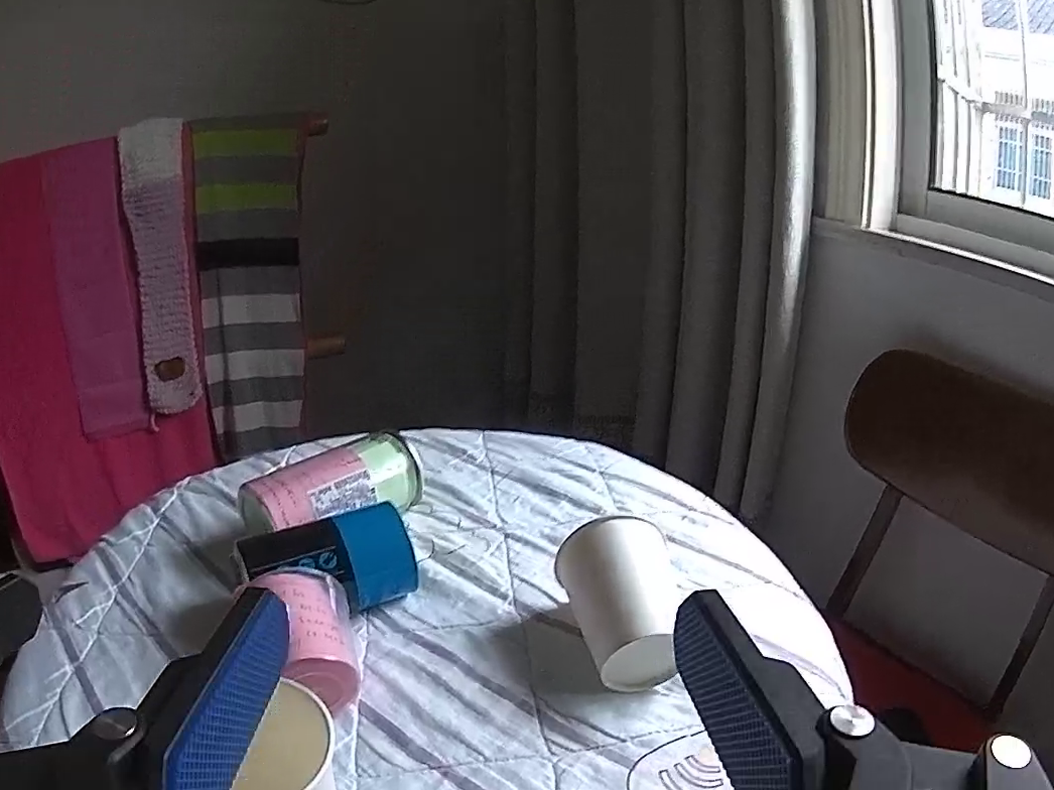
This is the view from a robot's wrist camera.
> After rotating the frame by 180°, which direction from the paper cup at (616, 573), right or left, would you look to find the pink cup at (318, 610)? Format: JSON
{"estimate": "right"}
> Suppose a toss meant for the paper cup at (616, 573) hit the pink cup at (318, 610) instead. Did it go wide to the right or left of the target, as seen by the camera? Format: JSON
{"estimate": "left"}
